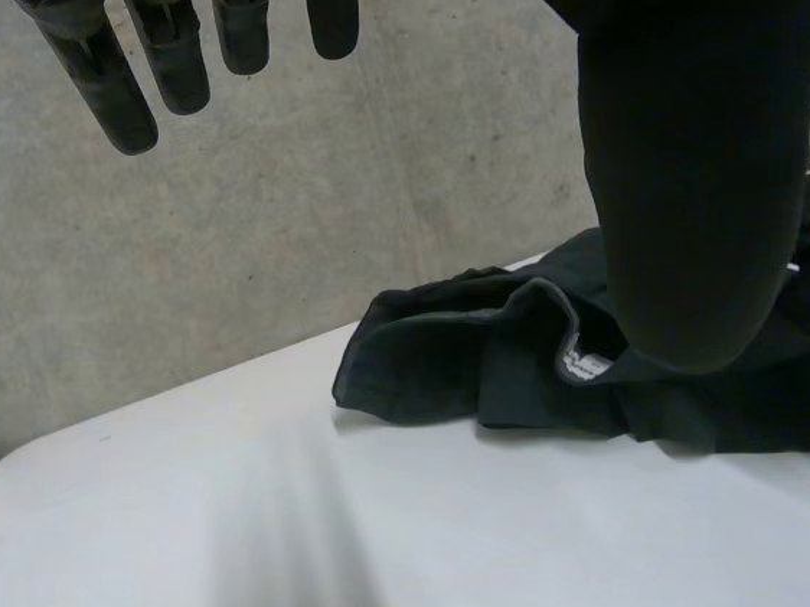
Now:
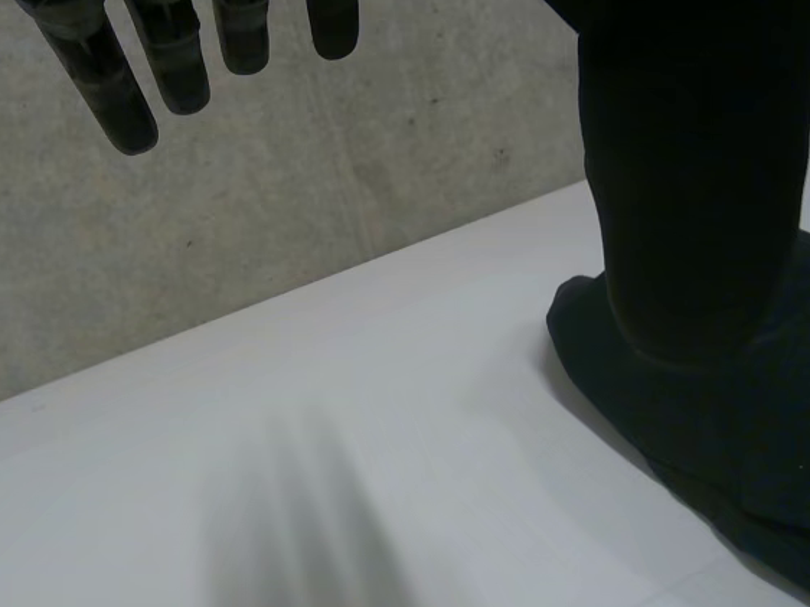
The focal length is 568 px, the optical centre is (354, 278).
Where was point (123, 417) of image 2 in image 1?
[190, 455]
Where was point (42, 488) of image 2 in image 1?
[117, 528]
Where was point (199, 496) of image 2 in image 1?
[277, 550]
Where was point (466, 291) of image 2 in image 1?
hidden
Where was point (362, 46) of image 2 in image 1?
[426, 84]
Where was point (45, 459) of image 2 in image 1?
[117, 496]
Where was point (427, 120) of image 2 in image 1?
[488, 156]
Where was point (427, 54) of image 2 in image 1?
[490, 91]
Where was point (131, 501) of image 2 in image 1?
[209, 549]
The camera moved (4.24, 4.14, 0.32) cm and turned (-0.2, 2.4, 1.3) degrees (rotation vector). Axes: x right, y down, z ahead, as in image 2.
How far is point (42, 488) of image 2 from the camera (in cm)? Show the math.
Match in image 1: (117, 528)
Lens distortion: small
Corrected for the turn = (117, 528) rotated by (0.2, -2.4, -1.3) degrees = (95, 536)
Parallax in x = 95 - 42 = 53 px
Pixels from centre = 95 - 354 = -259 px
Depth = (focal length × move right - pixels from centre × move ahead) / parallax = (568 × 4.24 - (-259) × 0.32) / 53 = (2408.32 - (-82.88)) / 53 = 2491.2 / 53 = 47.0 cm
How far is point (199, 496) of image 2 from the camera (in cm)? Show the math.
Match in image 1: (277, 550)
Lens distortion: small
Corrected for the turn = (277, 550) rotated by (0.2, -2.4, -1.3) degrees = (259, 551)
Parallax in x = 259 - 199 = 60 px
Pixels from centre = 259 - 354 = -95 px
Depth = (focal length × move right - pixels from centre × move ahead) / parallax = (568 × 4.24 - (-95) × 0.32) / 60 = (2408.32 - (-30.4)) / 60 = 2438.72 / 60 = 40.6 cm
